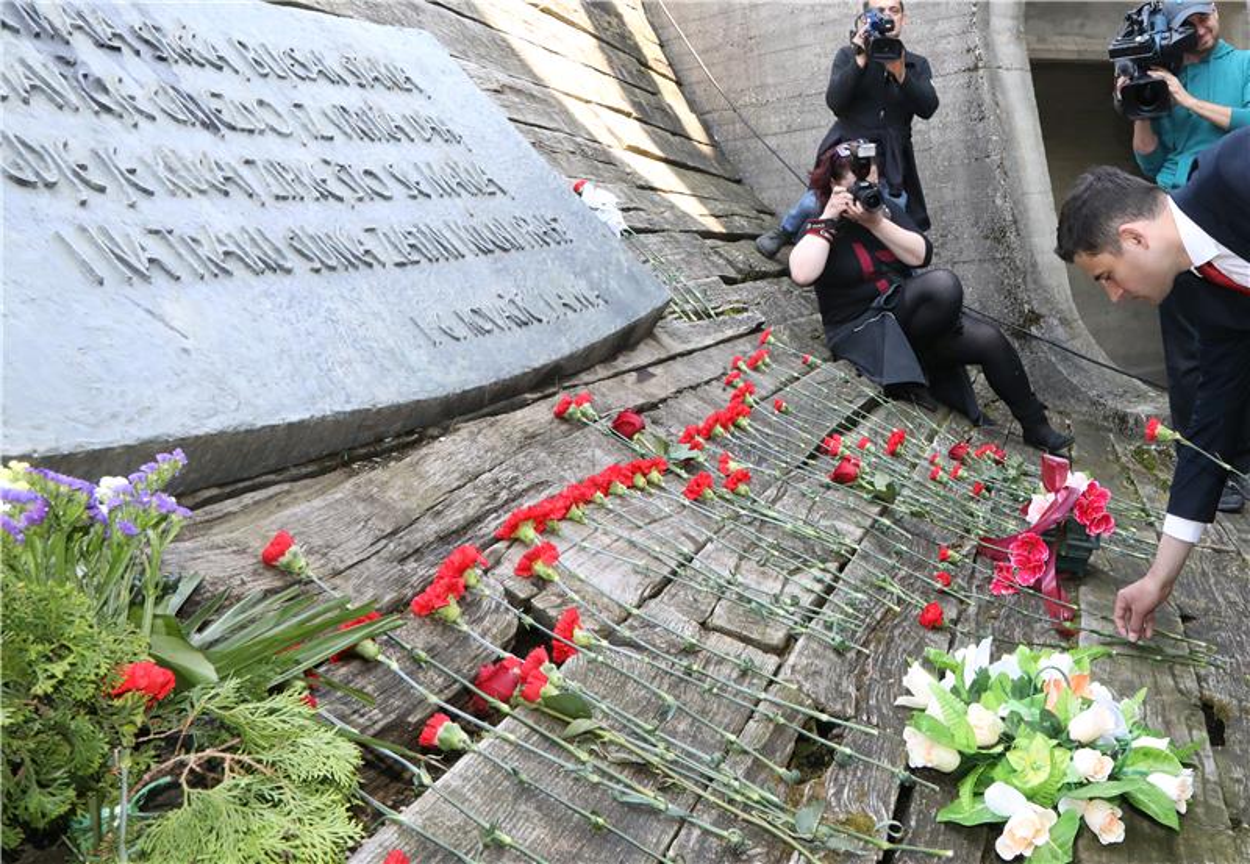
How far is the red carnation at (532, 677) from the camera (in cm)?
154.6
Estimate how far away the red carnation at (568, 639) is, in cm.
171.3
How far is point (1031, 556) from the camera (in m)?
2.410
